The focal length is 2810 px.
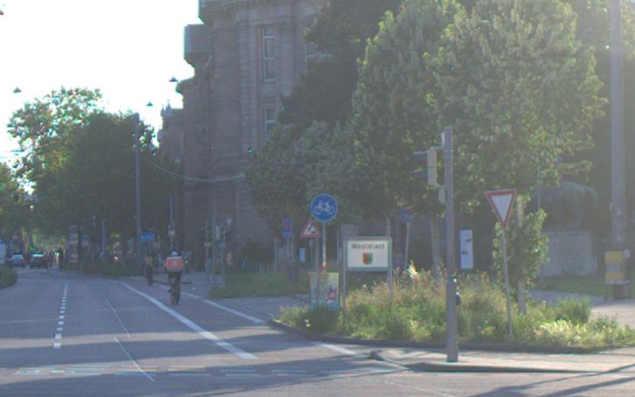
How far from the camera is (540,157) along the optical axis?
183ft

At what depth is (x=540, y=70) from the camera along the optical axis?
5803 centimetres

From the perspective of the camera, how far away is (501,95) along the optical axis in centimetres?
5577

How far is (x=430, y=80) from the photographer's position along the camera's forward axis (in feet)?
228

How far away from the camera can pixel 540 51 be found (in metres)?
55.7
